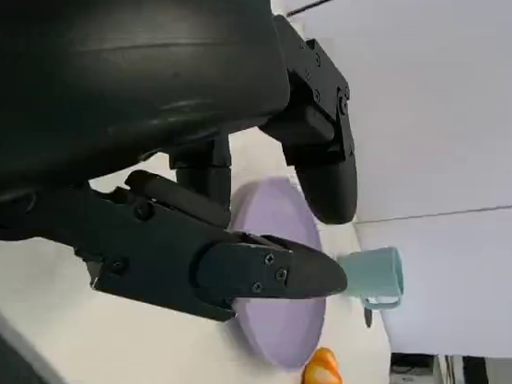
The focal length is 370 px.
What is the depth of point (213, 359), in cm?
29.1
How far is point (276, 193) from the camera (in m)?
0.413
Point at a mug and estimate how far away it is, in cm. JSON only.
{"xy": [374, 273], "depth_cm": 55.4}
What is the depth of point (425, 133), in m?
0.575
